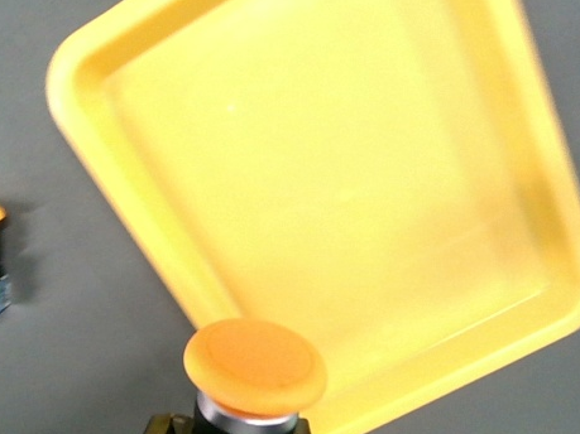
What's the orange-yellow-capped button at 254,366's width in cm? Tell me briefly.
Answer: The breadth of the orange-yellow-capped button at 254,366 is about 3.8 centimetres.
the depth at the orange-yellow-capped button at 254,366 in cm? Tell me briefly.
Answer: The distance between the lens and the orange-yellow-capped button at 254,366 is 13.2 centimetres.
